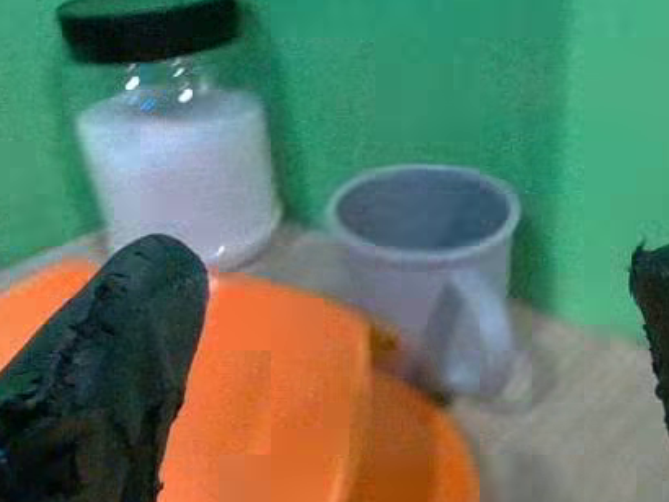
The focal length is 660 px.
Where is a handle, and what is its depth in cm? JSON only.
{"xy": [482, 375], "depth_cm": 29.8}
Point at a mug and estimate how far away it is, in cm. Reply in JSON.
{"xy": [425, 232], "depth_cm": 34.1}
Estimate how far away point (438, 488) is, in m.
0.241
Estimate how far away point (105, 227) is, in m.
0.453
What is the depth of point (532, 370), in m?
0.318
